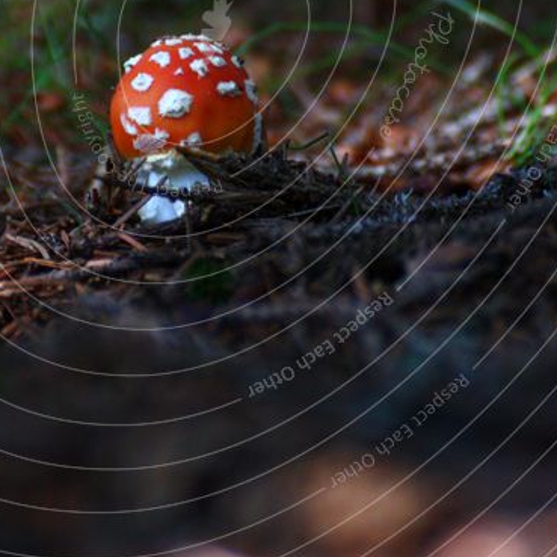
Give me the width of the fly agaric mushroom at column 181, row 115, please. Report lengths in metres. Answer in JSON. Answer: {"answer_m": 0.054}
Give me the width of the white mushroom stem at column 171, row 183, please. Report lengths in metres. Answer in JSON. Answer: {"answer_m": 0.025}
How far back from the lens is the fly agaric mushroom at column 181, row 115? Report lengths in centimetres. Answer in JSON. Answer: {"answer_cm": 59.4}
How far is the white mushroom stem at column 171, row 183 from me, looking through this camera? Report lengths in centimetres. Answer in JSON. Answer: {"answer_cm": 59.2}
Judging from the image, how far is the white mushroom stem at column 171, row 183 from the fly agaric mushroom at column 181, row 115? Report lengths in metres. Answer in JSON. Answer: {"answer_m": 0.024}
